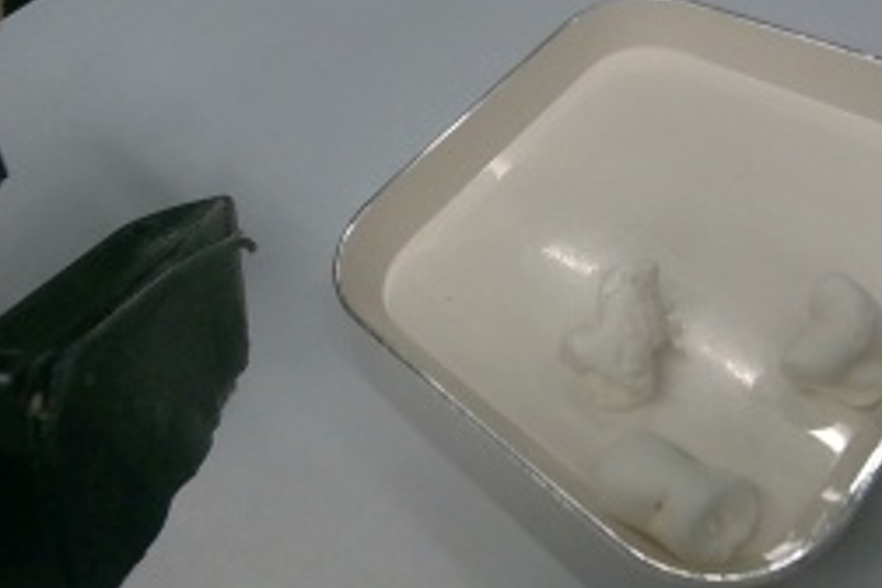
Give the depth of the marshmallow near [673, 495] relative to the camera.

Around 0.16 m

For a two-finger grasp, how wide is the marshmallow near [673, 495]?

Around 0.02 m

